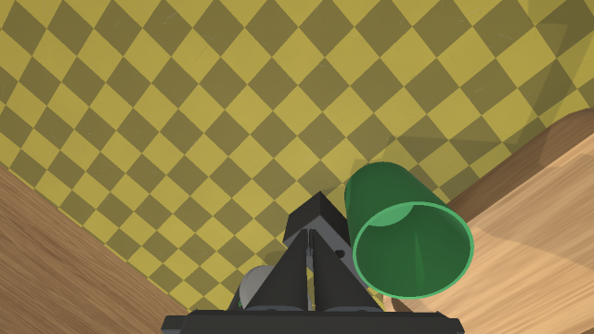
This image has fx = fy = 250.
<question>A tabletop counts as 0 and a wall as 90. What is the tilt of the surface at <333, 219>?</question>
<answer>90°</answer>
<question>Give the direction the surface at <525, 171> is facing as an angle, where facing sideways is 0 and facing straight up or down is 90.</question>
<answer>0°</answer>
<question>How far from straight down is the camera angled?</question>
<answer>19°</answer>
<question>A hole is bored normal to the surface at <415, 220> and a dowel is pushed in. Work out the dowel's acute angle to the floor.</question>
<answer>2°</answer>
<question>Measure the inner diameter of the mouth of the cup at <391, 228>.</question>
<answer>67 millimeters</answer>
